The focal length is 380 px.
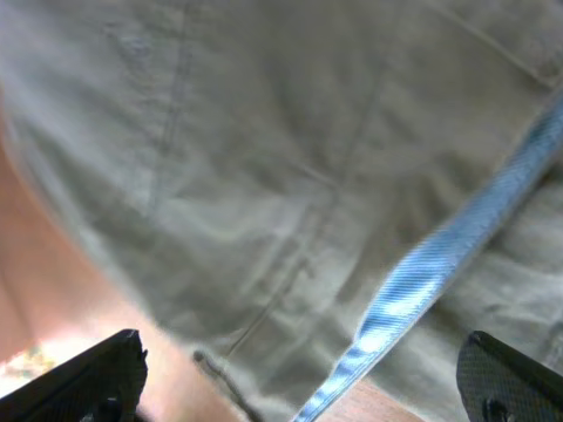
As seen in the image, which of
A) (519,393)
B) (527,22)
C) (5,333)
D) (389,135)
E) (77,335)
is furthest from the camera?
(5,333)

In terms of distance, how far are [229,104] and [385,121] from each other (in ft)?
0.213

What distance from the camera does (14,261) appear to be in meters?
0.649

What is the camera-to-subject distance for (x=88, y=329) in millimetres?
499

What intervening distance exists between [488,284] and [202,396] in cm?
28.1

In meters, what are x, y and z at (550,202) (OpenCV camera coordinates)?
(0.075, -0.002, 0.101)

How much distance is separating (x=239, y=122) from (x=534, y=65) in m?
0.102

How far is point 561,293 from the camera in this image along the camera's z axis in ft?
0.352

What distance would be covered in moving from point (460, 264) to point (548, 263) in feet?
0.080

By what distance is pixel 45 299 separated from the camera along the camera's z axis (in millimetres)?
611

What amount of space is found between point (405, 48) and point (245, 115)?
0.066 m

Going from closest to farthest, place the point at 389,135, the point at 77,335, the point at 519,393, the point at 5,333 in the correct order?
the point at 519,393 → the point at 389,135 → the point at 77,335 → the point at 5,333

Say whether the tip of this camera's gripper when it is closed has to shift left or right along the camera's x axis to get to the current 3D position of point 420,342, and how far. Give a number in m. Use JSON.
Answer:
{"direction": "right", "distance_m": 0.047}

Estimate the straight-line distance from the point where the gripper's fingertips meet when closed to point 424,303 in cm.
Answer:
6.0

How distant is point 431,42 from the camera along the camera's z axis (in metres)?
0.107

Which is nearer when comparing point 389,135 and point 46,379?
point 46,379

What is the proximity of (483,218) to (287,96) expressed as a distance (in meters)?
0.080

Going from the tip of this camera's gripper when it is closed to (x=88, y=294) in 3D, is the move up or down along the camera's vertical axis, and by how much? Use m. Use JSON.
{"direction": "down", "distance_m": 0.060}

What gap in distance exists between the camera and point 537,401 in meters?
0.063

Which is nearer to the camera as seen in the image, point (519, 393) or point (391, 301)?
point (519, 393)

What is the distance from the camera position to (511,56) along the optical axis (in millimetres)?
95

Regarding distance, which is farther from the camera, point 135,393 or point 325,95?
point 325,95

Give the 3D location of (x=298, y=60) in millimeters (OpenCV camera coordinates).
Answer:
(6, -54, 135)

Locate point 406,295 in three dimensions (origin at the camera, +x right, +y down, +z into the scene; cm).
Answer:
(4.4, 3.0, 13.2)

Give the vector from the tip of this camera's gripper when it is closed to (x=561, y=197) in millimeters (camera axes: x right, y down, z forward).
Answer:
(71, -38, 4)

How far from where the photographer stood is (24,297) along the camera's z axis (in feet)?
2.383

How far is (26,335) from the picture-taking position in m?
0.826
